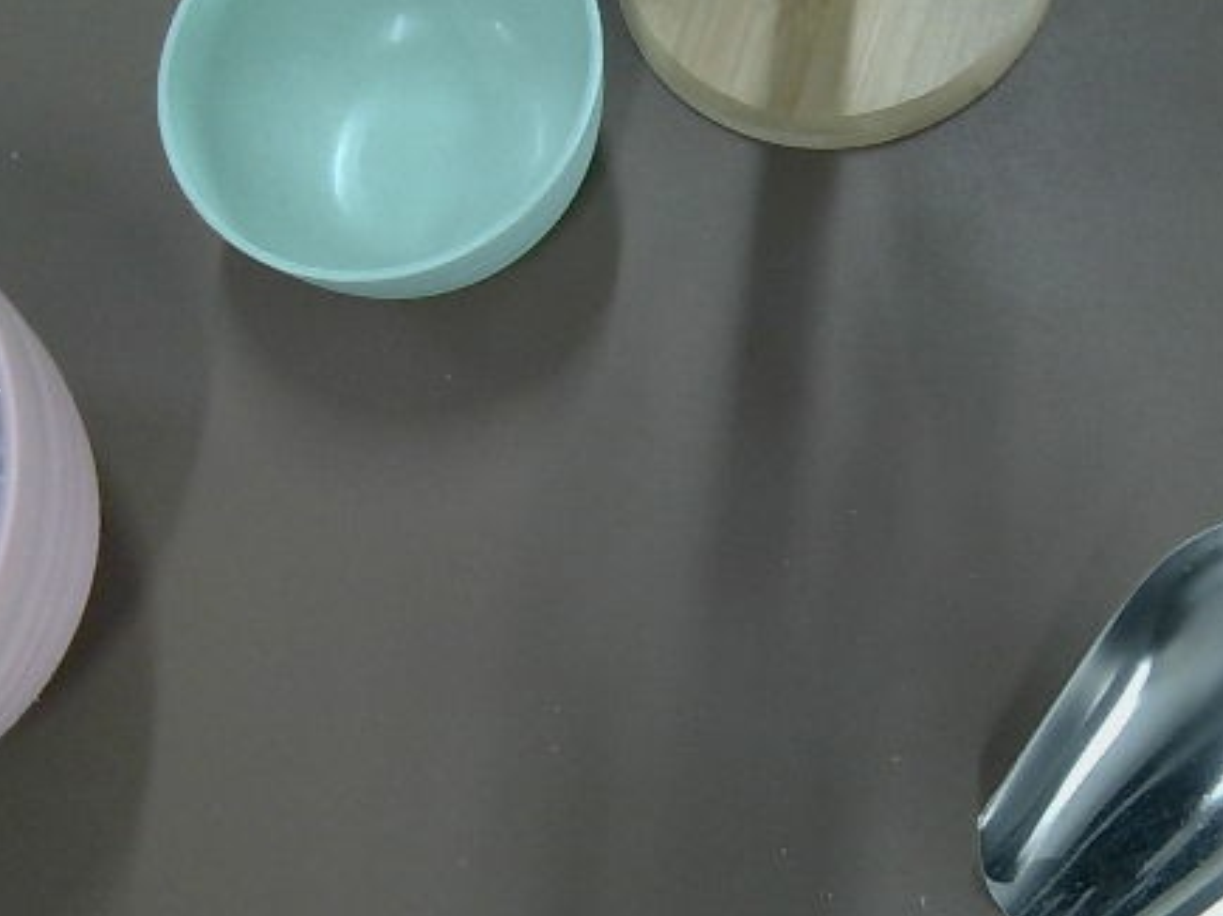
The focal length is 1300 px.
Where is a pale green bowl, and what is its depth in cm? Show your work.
Position in the image: (379, 114)
Endpoints: (162, 122), (598, 122)
Apparent span = 598 - 162 = 436 px
True span ≈ 13.1 cm
Distance from the camera = focal length × true span / apparent span = 1300 × 13.1 / 436 = 39.1 cm
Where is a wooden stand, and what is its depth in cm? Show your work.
Position in the image: (810, 46)
Endpoints: (641, 47), (1024, 47)
Apparent span = 1024 - 641 = 383 px
True span ≈ 12.5 cm
Distance from the camera = focal length × true span / apparent span = 1300 × 12.5 / 383 = 42.4 cm
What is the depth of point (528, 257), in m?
0.43
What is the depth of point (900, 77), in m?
0.42
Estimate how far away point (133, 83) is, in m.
0.45
